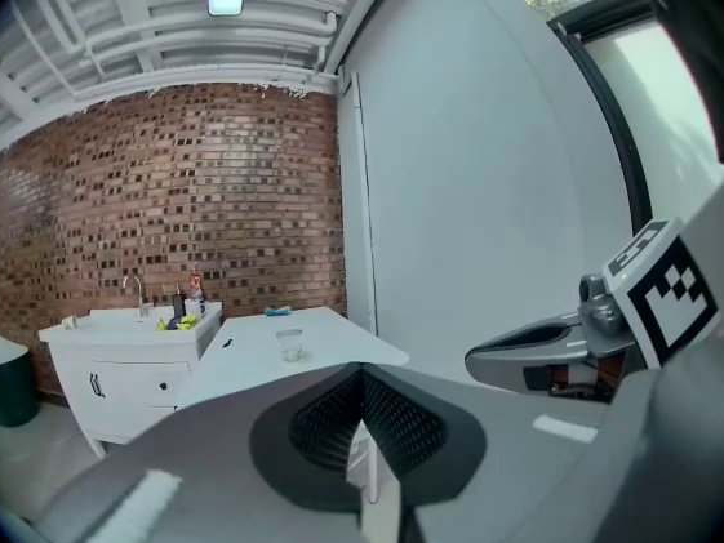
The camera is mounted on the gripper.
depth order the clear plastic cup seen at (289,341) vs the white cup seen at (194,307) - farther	the white cup
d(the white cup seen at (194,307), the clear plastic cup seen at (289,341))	0.770 m
